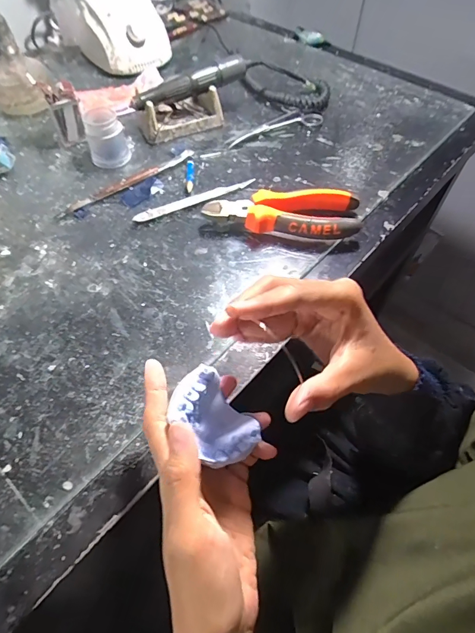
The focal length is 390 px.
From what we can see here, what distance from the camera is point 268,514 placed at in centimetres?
38.5

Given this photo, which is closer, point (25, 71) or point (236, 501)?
point (236, 501)

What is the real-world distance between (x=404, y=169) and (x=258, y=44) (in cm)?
37.1

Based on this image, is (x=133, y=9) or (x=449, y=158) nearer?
(x=449, y=158)

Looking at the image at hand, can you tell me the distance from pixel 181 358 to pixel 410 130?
1.346 feet

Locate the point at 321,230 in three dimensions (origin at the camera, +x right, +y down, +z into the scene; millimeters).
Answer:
(79, -81, 365)

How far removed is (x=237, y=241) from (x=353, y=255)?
4.49 inches

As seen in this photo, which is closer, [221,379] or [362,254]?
[221,379]

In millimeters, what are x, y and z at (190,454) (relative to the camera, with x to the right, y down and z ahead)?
(-24, 72, 202)

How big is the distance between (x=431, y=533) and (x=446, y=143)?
1.456ft

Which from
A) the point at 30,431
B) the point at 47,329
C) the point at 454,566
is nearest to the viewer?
the point at 454,566

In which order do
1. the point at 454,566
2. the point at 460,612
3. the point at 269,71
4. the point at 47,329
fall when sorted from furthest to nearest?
the point at 269,71 → the point at 47,329 → the point at 454,566 → the point at 460,612

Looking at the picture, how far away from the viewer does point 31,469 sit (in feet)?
0.869

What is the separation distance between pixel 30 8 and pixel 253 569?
2.587ft

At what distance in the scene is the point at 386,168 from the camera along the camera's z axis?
0.446 m

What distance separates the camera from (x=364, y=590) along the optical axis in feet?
0.825

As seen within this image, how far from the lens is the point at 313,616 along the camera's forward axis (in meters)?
0.287

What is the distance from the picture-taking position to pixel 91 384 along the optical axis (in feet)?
0.985

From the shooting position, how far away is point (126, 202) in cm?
41.1

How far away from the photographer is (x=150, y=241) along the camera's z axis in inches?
15.07

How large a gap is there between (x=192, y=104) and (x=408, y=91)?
0.299 meters

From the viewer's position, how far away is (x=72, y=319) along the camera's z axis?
13.06 inches

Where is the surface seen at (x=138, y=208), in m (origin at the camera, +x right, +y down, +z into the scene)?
(-0.104, -0.113, 0.408)
